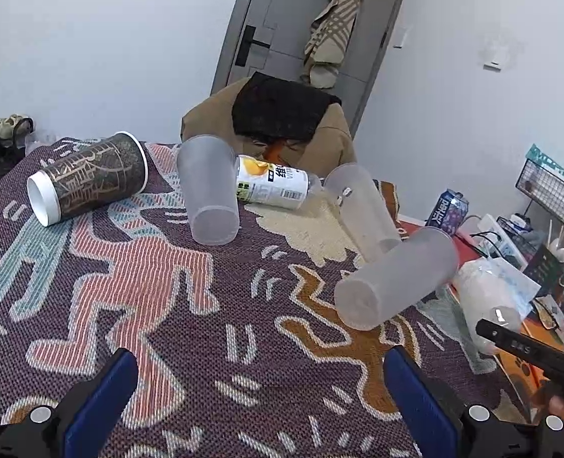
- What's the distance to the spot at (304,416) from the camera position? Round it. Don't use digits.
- twenty centimetres
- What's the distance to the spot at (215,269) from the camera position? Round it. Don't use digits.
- thirty-one centimetres
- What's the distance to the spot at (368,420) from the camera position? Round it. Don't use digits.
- twenty-one centimetres
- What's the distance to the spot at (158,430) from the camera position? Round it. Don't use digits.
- fifteen centimetres
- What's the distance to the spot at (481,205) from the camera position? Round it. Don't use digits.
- ninety-six centimetres
